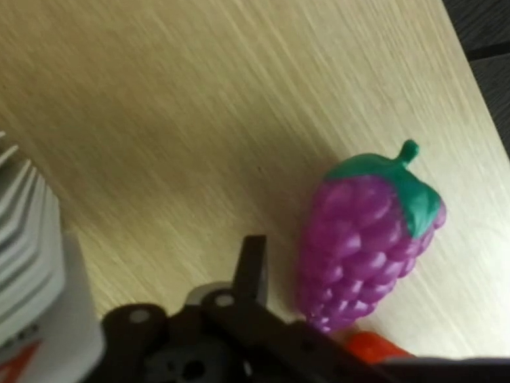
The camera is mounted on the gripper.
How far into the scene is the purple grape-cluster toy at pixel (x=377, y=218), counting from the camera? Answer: 16.4 cm.
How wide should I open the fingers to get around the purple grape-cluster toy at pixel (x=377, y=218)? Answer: 6.5 cm.
